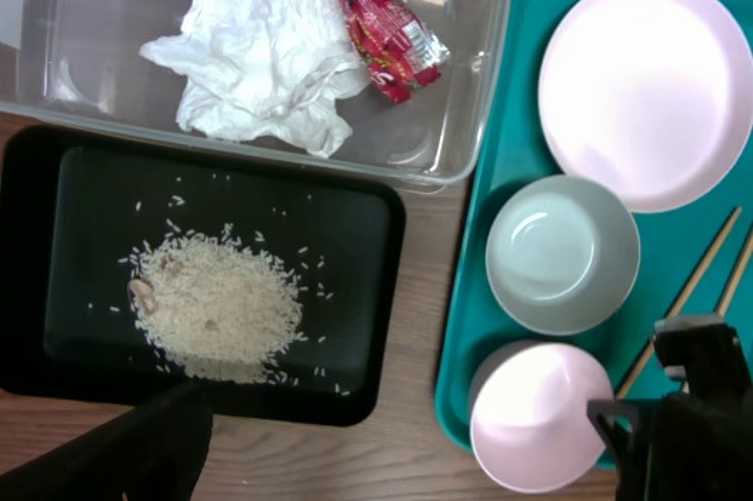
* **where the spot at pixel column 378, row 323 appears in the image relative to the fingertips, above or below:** above
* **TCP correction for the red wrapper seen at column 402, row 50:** 24 mm left; 51 mm up
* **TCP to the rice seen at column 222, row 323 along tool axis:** 232 mm
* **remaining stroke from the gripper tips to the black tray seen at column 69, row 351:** 214 mm
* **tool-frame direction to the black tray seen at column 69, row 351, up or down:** down
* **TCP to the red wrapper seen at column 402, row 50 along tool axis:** 297 mm
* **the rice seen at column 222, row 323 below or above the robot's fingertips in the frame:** above
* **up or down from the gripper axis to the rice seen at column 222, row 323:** down
